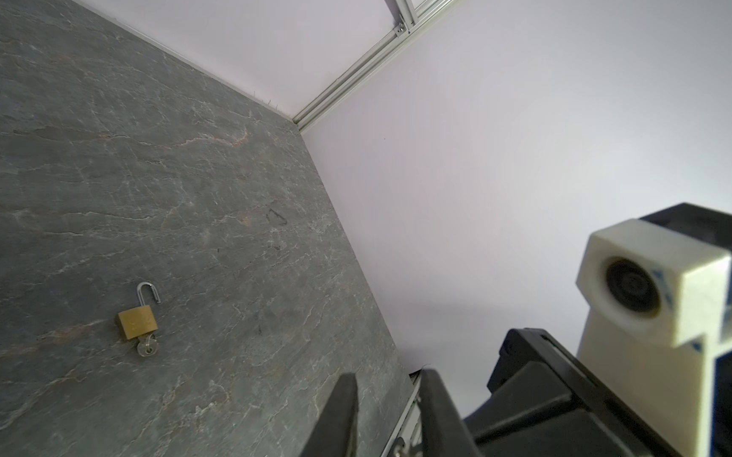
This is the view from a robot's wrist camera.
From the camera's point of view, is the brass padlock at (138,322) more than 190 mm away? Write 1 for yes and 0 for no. 1
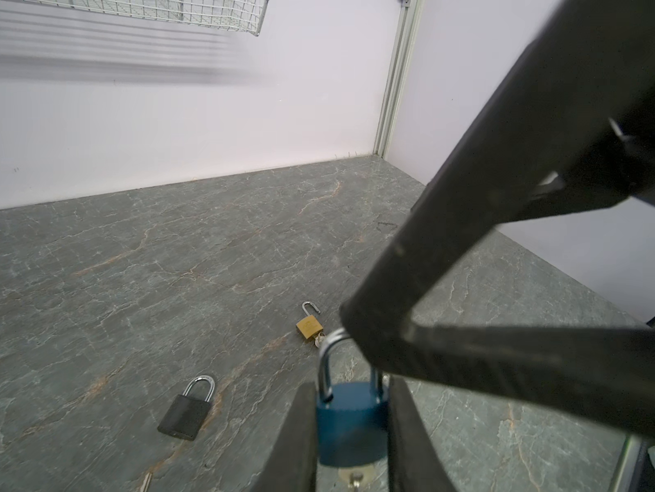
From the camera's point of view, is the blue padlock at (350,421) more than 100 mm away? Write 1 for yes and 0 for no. 0
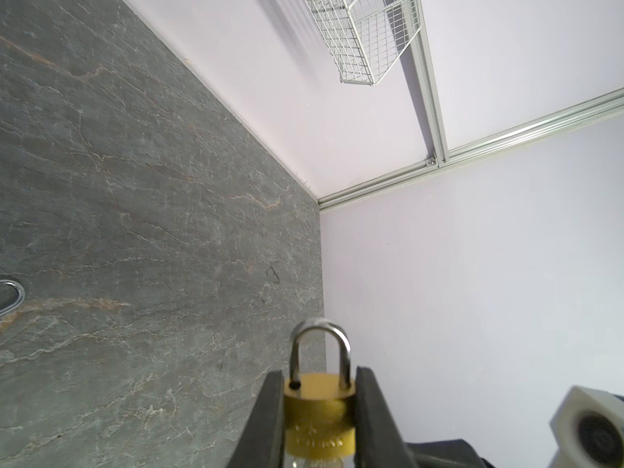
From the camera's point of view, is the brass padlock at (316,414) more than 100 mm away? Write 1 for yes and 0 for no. 0
